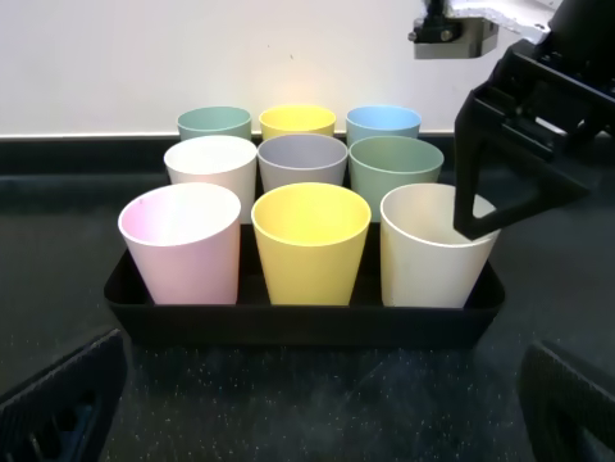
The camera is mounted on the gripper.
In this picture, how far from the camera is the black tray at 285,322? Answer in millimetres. approximately 267 mm
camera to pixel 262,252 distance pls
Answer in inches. approximately 10.4 in
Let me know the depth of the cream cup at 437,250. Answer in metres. approximately 0.238 m
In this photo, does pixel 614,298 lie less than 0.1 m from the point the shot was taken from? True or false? false
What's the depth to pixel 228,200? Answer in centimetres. approximately 27.9 cm
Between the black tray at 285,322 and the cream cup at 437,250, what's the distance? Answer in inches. approximately 4.1 in
